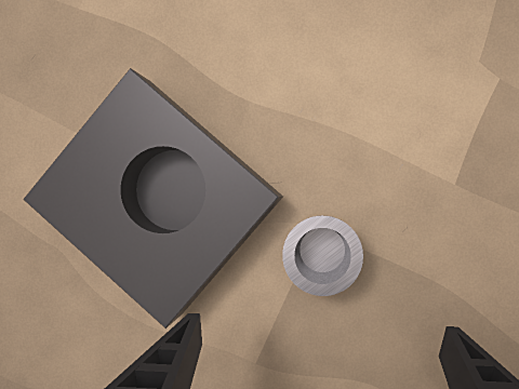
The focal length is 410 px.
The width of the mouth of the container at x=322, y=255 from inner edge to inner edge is 2.1 centimetres.
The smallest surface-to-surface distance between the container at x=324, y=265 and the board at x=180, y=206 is 1.2 centimetres.
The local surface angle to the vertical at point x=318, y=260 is 90 deg.
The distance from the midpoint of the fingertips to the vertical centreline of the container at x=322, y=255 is 2.2 centimetres.
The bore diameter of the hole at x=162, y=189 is 3.4 centimetres.
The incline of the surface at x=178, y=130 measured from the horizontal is 0 deg.
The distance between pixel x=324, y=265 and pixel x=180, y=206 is 6.6 centimetres.
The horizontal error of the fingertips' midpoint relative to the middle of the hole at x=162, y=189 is 7.8 centimetres.
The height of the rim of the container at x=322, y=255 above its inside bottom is 1.6 centimetres.
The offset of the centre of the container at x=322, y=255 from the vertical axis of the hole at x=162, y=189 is 6.7 centimetres.
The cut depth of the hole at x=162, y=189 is 1.4 centimetres.
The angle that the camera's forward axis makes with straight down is 9 deg.
